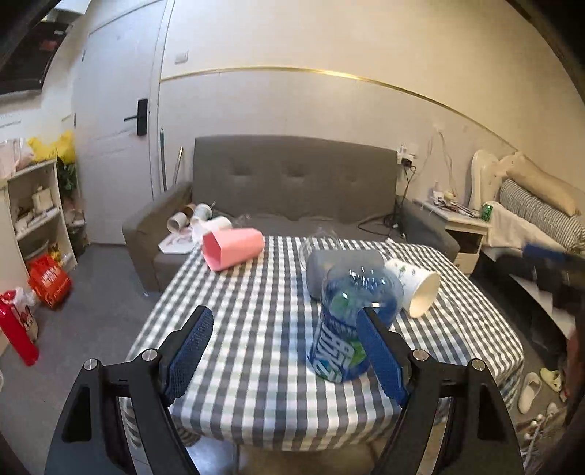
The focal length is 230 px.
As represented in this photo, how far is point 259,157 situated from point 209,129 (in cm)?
36.7

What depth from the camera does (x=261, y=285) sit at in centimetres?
33.6

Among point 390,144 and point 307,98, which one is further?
point 390,144

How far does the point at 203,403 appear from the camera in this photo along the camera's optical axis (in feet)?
0.531

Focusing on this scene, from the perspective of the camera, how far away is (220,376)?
7.57 inches

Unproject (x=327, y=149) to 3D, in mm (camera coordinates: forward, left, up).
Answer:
(1092, -225, 534)

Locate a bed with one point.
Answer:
(540, 227)

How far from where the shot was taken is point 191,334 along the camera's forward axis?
3.16 inches

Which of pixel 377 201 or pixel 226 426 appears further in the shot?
pixel 377 201

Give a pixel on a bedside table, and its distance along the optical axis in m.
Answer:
(464,227), 0.988 m

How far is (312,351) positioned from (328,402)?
5.6cm

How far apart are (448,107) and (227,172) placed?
152.8 cm

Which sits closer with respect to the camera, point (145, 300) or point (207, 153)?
point (145, 300)

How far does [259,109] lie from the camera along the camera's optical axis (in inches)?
42.03

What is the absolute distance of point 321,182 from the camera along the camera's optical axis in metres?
1.138

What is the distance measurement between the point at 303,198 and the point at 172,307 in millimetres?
987

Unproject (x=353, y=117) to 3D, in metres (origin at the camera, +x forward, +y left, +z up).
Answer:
(1.083, -0.394, 0.757)

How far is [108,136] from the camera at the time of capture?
105.3 cm

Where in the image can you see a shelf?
(33, 212)

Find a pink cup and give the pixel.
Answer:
(231, 249)

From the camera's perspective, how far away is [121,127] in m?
1.041

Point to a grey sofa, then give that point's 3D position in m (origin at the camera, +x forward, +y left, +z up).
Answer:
(292, 190), at (1.149, -0.043, 0.312)

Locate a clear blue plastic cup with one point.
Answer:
[347,325]
